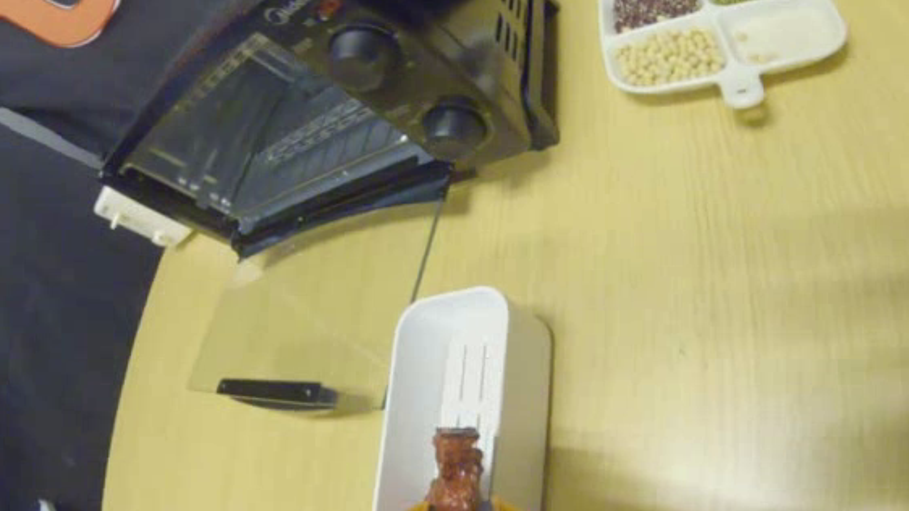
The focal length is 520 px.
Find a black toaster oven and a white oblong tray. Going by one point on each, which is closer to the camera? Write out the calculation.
Black toaster oven: at (369, 84), depth ≈ 25.0 cm
White oblong tray: at (500, 361), depth ≈ 22.0 cm
Comparison: 22.0 < 25.0
Answer: white oblong tray
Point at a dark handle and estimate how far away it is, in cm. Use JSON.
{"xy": [275, 393], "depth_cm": 31.6}
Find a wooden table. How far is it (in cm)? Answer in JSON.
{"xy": [838, 361], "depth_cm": 17.7}
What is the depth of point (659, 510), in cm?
19.9
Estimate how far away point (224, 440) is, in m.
0.425
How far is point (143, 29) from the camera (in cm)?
59.4
